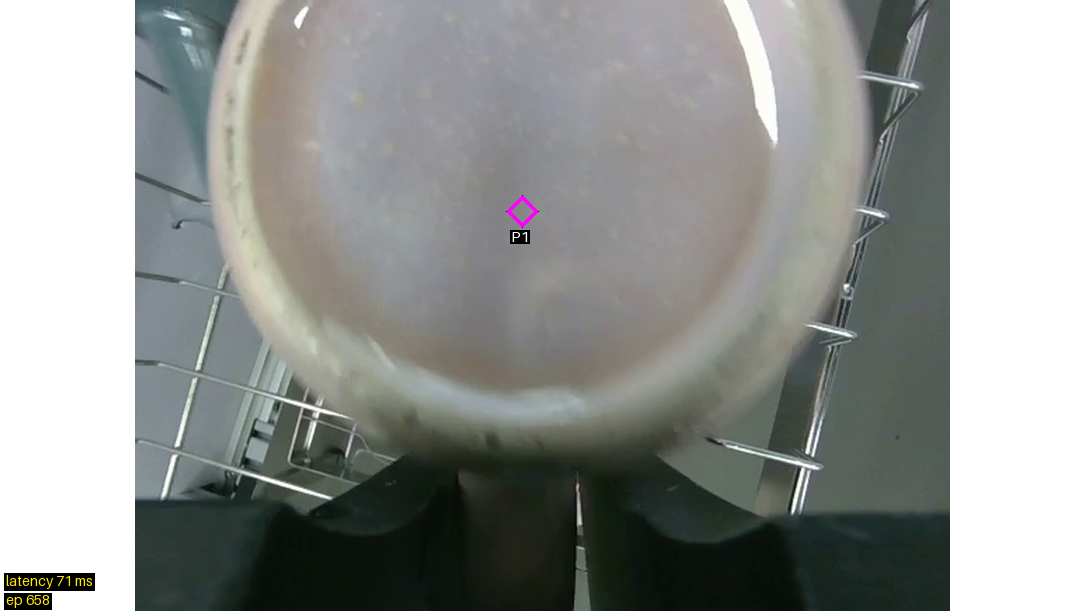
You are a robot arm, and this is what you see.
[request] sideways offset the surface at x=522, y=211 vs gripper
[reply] Left: 2 mm.
